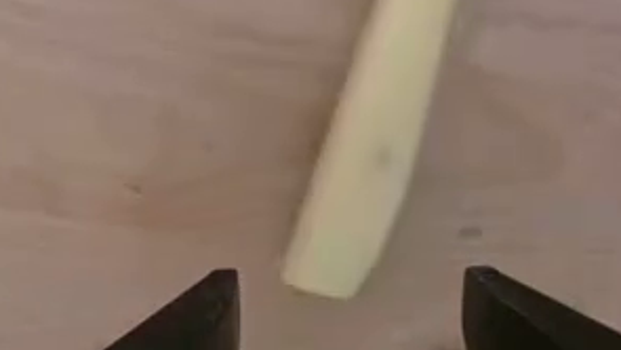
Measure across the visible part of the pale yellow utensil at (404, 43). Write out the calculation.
Actual span ≈ 1.8 cm
Edges: (365, 29), (441, 56)
Span in pixels = √((441 − 365)² + (56 − 29)²) = 81 px
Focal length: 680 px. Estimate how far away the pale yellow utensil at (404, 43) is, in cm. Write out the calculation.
Distance from the camera = focal length × actual span ÷ span in pixels = 680 × 1.8 ÷ 81 = 15.1 cm
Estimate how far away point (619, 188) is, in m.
0.165
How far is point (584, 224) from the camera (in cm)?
16.6
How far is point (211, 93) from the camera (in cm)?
15.8
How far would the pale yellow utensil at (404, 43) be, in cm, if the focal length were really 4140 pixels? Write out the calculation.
Distance from the camera = focal length × actual span ÷ span in pixels = 4140 × 1.8 ÷ 81 = 92.0 cm
